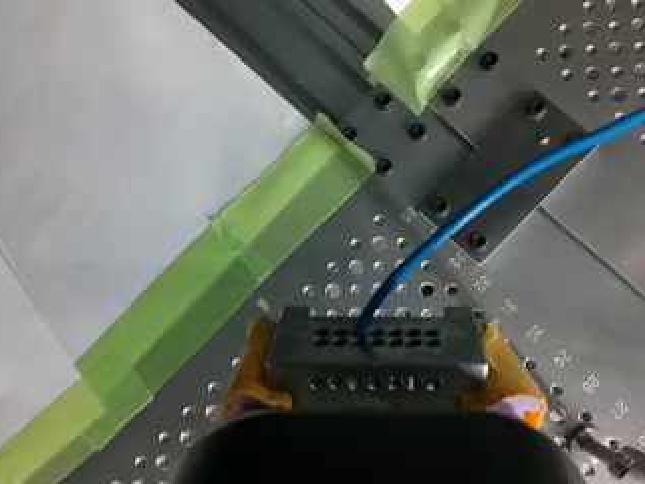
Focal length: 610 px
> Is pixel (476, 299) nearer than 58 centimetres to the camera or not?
Yes
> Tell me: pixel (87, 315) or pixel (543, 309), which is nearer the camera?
Pixel (543, 309)
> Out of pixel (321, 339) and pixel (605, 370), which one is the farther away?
Pixel (605, 370)
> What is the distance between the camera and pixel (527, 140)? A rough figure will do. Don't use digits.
Thirty-five centimetres
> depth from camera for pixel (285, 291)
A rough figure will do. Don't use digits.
Thirty-seven centimetres
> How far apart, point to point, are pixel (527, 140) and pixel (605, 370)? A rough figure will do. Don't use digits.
Fourteen centimetres
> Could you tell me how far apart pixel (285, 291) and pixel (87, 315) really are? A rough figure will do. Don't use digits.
Thirteen centimetres
